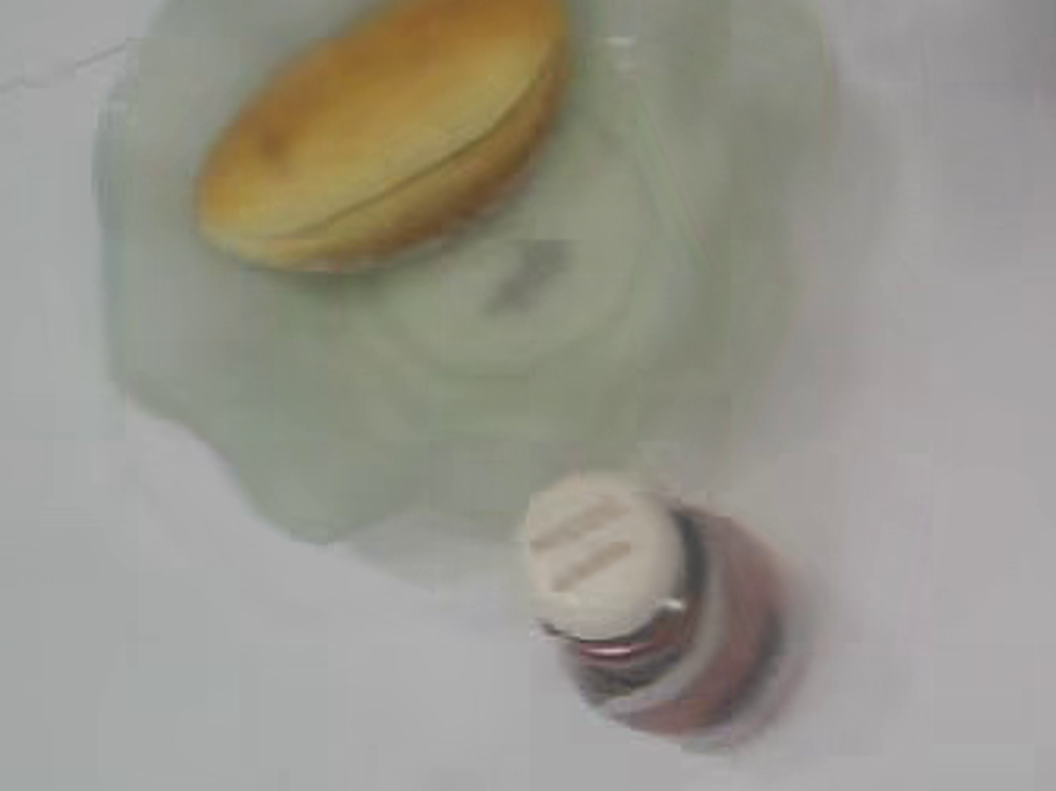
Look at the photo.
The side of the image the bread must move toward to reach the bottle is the right.
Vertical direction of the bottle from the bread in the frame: down
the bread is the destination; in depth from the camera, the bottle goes farther
